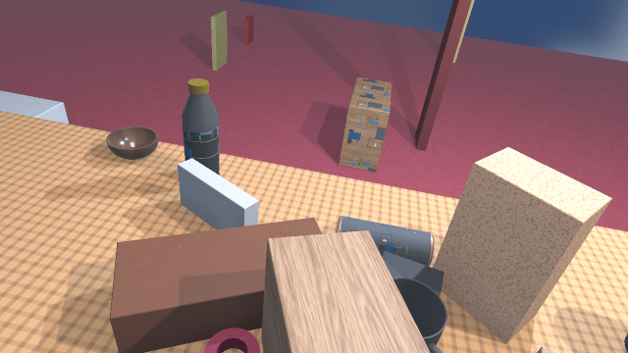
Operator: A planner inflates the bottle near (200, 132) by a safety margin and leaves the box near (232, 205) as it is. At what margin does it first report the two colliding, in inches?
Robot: 1.1
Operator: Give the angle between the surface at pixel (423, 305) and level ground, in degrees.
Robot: 90
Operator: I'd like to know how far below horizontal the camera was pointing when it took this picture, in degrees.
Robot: 34
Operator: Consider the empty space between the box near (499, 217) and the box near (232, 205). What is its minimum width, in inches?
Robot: 9.6
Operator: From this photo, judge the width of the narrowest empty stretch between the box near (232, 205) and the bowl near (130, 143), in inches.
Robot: 5.2
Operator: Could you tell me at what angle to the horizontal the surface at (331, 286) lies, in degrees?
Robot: 0
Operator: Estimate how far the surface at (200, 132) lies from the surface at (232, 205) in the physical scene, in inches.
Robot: 5.7
